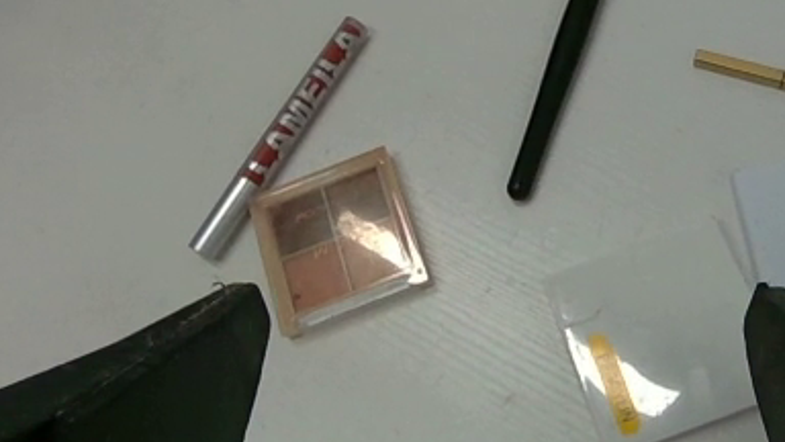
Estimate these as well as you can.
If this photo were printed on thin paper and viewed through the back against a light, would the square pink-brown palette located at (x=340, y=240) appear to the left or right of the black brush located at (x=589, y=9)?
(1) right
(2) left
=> 1
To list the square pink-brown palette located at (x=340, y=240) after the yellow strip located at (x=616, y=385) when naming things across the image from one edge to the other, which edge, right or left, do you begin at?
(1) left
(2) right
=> 2
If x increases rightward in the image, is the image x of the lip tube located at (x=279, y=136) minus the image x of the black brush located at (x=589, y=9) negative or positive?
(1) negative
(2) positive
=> 1
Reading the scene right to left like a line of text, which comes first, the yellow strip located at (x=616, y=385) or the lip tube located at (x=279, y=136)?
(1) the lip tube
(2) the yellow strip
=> 2
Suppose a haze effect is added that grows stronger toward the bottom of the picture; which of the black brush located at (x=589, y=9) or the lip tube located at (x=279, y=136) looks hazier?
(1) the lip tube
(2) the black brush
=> 1
